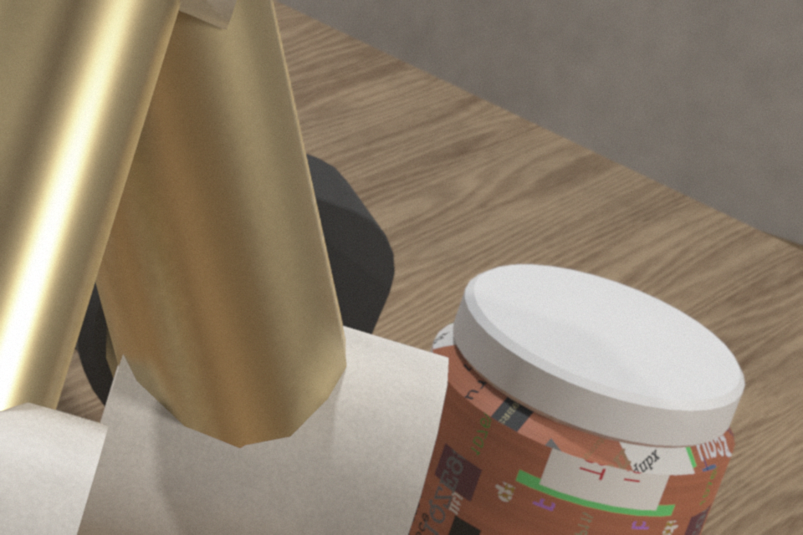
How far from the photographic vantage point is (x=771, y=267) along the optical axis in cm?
130.1

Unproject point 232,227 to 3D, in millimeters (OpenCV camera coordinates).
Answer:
(-28, -7, 520)

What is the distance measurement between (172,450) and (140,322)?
1.02 inches

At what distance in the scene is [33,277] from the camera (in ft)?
1.50

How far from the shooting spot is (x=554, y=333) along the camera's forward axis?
2.788 feet

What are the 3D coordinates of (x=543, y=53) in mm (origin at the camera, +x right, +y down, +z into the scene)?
(184, -278, 4025)

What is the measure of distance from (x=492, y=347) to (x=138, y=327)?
1.023 feet

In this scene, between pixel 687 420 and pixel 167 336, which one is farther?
pixel 687 420

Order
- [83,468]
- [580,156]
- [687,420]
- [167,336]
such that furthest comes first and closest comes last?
[580,156], [687,420], [167,336], [83,468]

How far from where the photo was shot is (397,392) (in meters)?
0.56

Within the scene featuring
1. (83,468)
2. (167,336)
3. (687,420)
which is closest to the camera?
(83,468)

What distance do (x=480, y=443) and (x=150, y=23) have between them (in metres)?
0.38

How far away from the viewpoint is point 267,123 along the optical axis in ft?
1.69

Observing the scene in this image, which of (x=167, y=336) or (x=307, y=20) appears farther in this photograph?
(x=307, y=20)

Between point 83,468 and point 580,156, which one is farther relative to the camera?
point 580,156

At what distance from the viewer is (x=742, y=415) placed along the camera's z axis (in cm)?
114.4

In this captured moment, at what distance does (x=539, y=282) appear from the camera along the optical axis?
2.894 ft

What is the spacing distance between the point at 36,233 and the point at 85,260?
11 millimetres

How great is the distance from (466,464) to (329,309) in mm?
302

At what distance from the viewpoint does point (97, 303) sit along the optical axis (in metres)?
0.63

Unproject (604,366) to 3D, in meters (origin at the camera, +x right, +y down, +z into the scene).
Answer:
(0.055, 0.027, 0.840)

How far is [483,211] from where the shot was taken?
1255mm

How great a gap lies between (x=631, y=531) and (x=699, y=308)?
39.8cm
